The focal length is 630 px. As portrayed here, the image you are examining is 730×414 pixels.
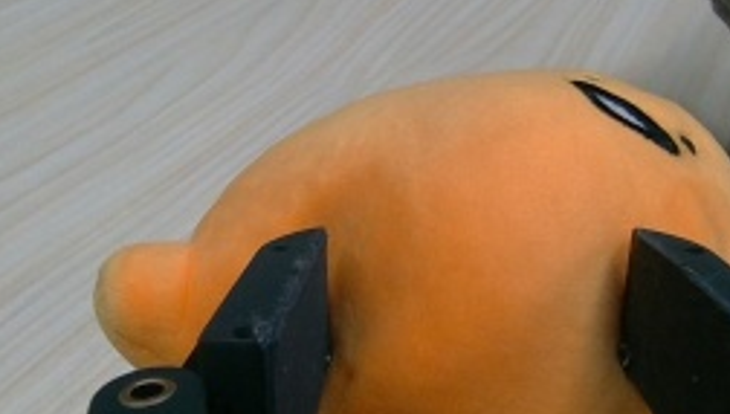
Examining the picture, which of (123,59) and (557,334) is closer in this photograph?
(557,334)

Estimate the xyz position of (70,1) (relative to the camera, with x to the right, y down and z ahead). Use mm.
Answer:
(-157, -111, 359)

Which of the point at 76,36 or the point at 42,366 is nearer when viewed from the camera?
the point at 42,366

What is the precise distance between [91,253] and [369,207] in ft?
0.54

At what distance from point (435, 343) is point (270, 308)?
0.03 m

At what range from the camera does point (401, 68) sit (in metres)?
0.32

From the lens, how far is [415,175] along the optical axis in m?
0.09

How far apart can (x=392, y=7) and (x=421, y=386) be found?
0.31 metres

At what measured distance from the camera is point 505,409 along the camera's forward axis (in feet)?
0.28

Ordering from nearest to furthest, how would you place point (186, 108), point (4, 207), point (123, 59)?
point (4, 207) < point (186, 108) < point (123, 59)

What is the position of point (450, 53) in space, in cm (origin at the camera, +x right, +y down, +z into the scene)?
(4.5, -8.0, 33.0)

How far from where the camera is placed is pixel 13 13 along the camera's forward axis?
1.146 feet

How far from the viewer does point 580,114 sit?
4.00 inches

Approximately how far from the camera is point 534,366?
87 mm

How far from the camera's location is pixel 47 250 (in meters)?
0.23

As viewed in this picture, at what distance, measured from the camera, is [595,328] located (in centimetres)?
8.9

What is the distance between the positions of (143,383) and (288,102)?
23.9 centimetres
